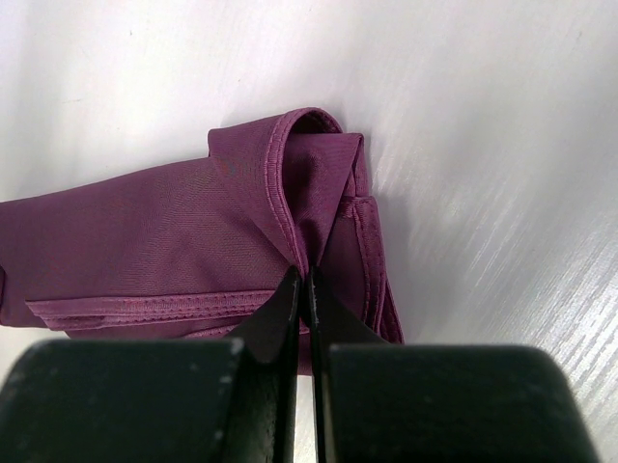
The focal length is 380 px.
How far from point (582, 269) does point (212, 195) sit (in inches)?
5.32

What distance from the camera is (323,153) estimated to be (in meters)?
0.14

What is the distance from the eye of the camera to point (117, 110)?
7.84 inches

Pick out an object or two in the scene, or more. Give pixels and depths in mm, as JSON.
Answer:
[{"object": "napkin", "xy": [145, 232], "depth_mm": 173}]

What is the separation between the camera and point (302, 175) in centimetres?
14.1

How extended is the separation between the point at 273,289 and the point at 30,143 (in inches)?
7.49

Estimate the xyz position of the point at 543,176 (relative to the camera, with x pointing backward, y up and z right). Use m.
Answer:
(-0.122, 0.020, 0.075)

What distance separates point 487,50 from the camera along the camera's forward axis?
126mm

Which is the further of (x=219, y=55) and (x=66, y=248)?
(x=66, y=248)

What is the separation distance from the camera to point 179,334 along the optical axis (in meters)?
0.17

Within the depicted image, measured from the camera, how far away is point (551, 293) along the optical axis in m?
0.12

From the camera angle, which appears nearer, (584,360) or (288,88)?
(584,360)

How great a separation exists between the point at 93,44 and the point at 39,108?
57 mm

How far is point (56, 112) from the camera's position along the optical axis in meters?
0.22

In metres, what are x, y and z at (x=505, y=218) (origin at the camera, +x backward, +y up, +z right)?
(-0.128, 0.007, 0.066)

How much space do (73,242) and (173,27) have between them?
0.12 meters

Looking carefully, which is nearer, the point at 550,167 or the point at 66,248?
the point at 550,167

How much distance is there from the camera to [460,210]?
0.13 m
